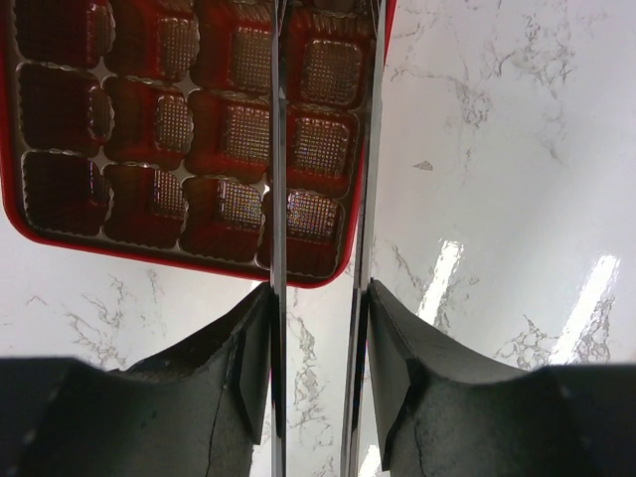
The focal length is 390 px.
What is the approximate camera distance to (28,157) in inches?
7.95

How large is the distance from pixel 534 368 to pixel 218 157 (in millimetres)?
252

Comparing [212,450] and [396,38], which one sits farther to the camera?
[396,38]

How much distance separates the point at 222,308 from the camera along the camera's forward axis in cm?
27.4

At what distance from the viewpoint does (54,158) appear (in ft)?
0.704

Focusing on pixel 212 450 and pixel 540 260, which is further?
pixel 540 260

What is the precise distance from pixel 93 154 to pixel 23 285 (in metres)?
0.154

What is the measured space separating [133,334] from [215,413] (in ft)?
0.839

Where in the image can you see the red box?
(60, 237)

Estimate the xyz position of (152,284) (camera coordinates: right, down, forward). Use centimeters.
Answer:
(-12.0, 3.2, 27.3)

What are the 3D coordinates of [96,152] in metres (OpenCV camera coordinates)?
(-0.115, -0.044, 0.196)

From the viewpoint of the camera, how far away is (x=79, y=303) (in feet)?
0.923

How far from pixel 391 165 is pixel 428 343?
0.548 ft

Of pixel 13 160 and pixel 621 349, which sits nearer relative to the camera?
pixel 13 160

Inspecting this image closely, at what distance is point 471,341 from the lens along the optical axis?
26.6cm

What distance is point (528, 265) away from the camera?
9.81 inches

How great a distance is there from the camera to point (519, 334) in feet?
0.861

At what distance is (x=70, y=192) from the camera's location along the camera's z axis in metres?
0.229
